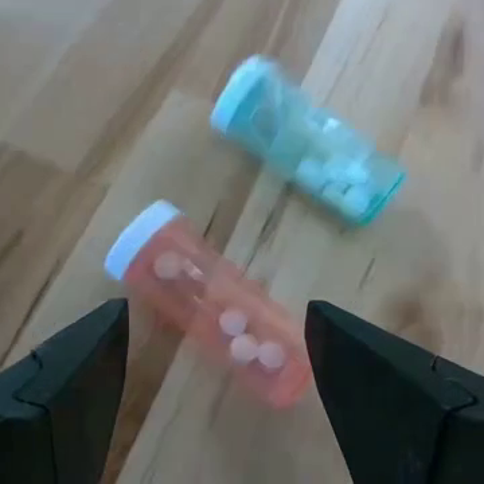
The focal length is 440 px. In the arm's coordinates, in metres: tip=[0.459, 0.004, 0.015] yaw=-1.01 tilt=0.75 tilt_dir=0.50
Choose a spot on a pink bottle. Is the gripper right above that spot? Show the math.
Pink bottle: pixel (217, 323)
Going straight down, the gripper lands at: (215, 340)
Gap right in the picture ≈ 0.000 m
Gap up in the picture ≈ 0.006 m
Picture right, in the arm's axes = (cos(yaw), sin(yaw)) = (cos(-1.01), sin(-1.01)) = (0.532, -0.847)
Picture up, in the arm's axes = (-sin(yaw), cos(yaw)) = (0.847, 0.532)
Move = gap right · picture right + gap up · picture up = 0.000 · (0.532, -0.847) + 0.006 · (0.847, 0.532) = (0.005, 0.003) m
Target = tip + move = (0.459, 0.004) + (0.005, 0.003) = (0.464, 0.007) m
Length of the move = √(0.005² + 0.003²) = 0.006 m
Lined up (within 0.02 m)? 0.006 < 0.02, so yes
